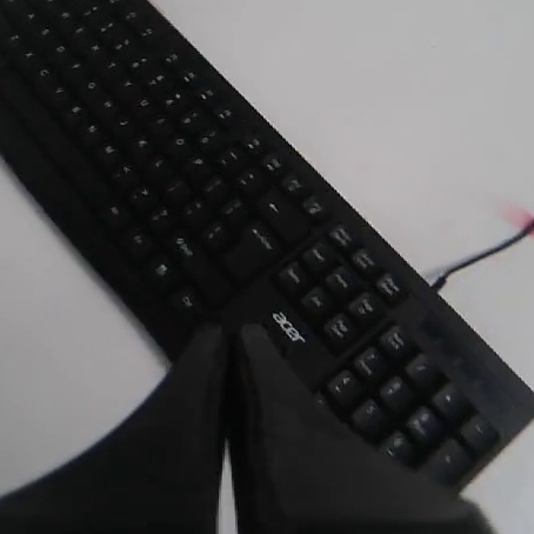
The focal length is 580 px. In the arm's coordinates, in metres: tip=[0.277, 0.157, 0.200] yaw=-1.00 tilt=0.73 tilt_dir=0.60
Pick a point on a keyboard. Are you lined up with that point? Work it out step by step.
Keyboard: at (164, 175)
Going straight down, the gripper lands at: (224, 435)
Error right in the image ≈ -0.039 m
Error up in the image ≈ 0.151 m
Image right, in the arm's axes = (cos(yaw), sin(yaw)) = (cos(-1.00), sin(-1.00)) = (0.540, -0.841)
Image up, in the arm's axes = (-sin(yaw), cos(yaw)) = (0.841, 0.540)
Move = error right · image right + error up · image up = -0.039 · (0.540, -0.841) + 0.151 · (0.841, 0.540) = (0.106, 0.114) m
Goal = tip + move = (0.277, 0.157) + (0.106, 0.114) = (0.383, 0.271) m
Distance to move = √(0.106² + 0.114²) = 0.156 m
Lined up (within 0.02 m)? 0.156 ≥ 0.02, so no
